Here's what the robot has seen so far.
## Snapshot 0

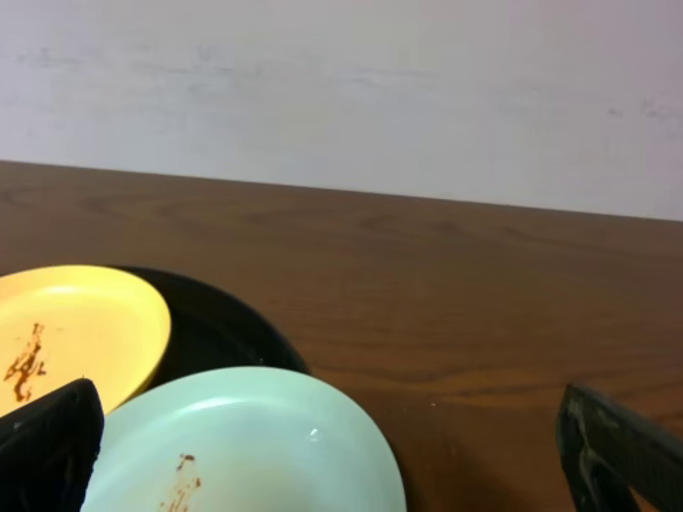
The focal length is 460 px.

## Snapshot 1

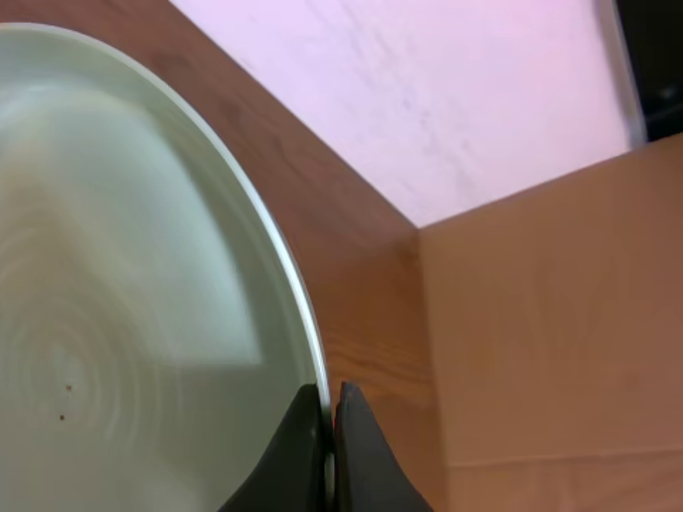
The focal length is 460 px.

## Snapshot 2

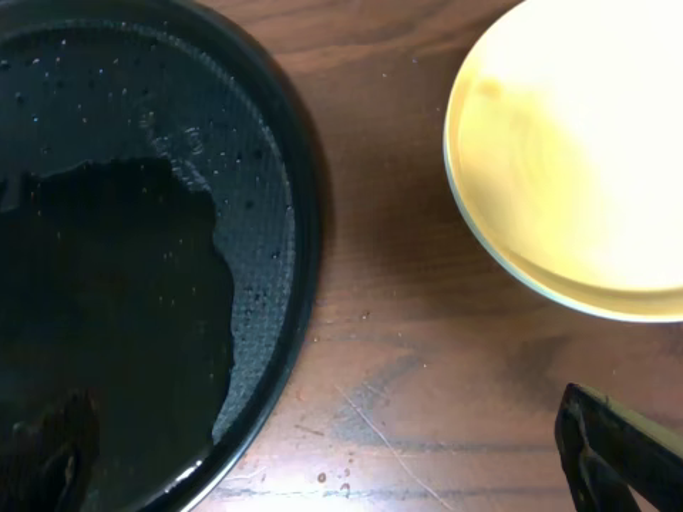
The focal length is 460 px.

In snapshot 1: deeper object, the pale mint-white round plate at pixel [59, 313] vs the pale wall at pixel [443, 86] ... pale wall
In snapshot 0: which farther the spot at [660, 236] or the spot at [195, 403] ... spot at [660, 236]
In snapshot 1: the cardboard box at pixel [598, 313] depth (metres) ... 0.647
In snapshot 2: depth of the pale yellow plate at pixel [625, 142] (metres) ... 0.263
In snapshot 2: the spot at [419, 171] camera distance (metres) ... 0.272
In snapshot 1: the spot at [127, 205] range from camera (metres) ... 0.130
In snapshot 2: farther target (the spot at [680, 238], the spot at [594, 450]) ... spot at [680, 238]
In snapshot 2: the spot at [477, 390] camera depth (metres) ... 0.244
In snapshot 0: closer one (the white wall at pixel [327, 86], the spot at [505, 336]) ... spot at [505, 336]
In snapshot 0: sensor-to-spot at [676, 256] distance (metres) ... 0.540
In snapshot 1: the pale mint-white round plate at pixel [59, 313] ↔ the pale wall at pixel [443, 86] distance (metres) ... 0.560
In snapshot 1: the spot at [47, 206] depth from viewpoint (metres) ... 0.139
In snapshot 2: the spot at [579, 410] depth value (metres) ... 0.090
